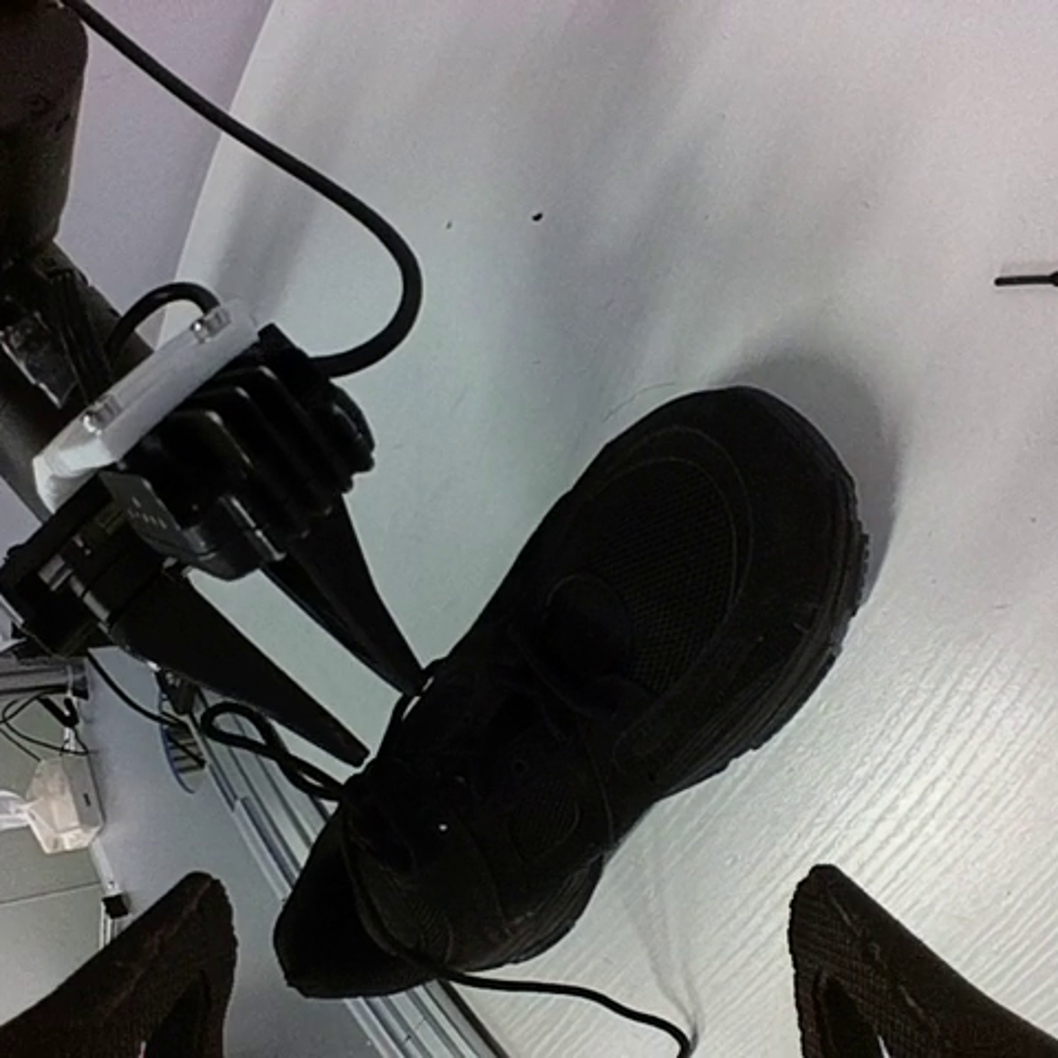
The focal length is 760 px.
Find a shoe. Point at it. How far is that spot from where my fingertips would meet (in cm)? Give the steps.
Where the fingertips would meet: pixel (529, 910), depth ~ 9.4 cm
Shoe: pixel (668, 618), depth ~ 19.2 cm
Ahead = object depth - fingertip depth = 19.2 - 9.4 = 9.8 cm
Right of the fingertips ~ 3.8 cm
Down from the fingertips ~ -2.9 cm
Total distance = sqrt(ahead**2 + right**2 + down**2) = sqrt(9.8**2 + 3.8**2 + (-2.9)**2) = 10.9 cm
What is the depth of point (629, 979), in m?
0.280
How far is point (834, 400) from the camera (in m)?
0.223
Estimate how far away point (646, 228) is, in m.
0.269
